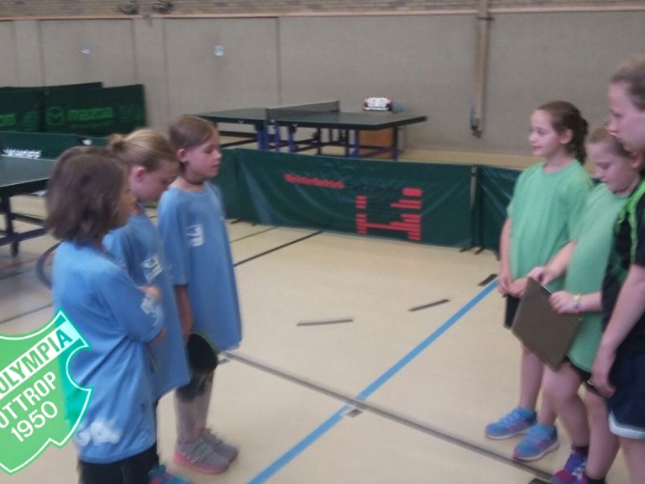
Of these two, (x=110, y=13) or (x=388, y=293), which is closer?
(x=388, y=293)

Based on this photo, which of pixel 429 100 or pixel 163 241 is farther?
pixel 429 100

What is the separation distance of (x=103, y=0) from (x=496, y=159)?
9192 millimetres

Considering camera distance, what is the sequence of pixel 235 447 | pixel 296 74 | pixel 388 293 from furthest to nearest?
pixel 296 74 > pixel 388 293 > pixel 235 447

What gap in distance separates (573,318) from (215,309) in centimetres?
134

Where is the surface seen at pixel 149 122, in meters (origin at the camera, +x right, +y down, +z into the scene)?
(-3.70, -2.56, 14.45)

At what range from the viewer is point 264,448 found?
3.15 m

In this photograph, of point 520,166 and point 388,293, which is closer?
point 388,293

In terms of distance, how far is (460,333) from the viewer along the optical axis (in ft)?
14.7

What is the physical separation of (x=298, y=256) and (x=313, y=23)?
6.79m

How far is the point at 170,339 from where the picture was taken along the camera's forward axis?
2.34 metres

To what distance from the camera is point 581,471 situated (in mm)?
2653

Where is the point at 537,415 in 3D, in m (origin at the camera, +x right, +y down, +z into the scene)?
(1.08, 0.87, 3.31)

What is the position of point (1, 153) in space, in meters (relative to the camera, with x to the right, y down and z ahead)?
(-3.66, -1.01, 7.78)

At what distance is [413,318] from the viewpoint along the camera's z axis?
4791 mm

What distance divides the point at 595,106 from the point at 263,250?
591cm

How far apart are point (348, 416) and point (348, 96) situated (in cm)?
910

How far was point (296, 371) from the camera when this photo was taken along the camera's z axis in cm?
397

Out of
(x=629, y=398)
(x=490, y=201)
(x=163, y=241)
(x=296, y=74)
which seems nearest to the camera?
(x=629, y=398)

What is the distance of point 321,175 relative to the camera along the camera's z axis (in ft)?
23.2

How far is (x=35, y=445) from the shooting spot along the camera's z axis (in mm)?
1977

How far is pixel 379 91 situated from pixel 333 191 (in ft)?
16.4

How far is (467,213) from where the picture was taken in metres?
6.39
